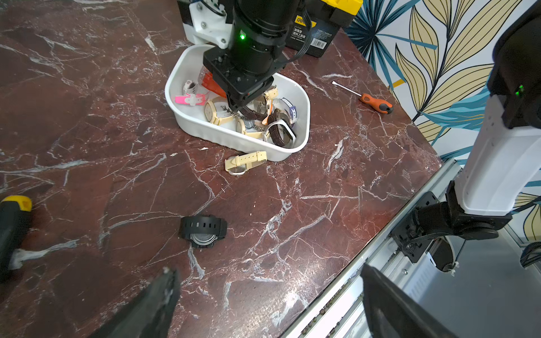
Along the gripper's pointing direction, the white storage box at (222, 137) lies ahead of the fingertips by 24.2 centimeters.
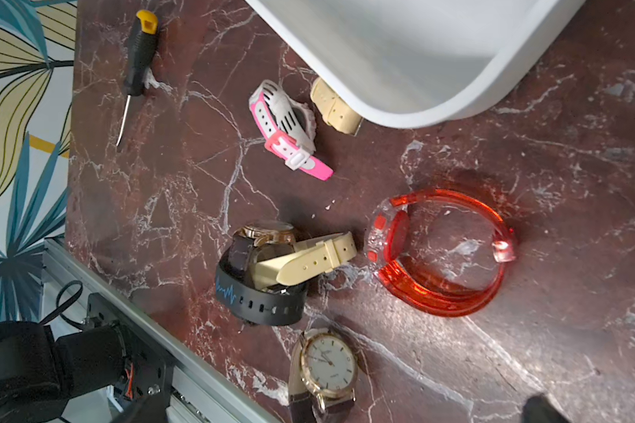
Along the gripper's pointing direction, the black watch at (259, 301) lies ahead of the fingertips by 12.7 centimeters.
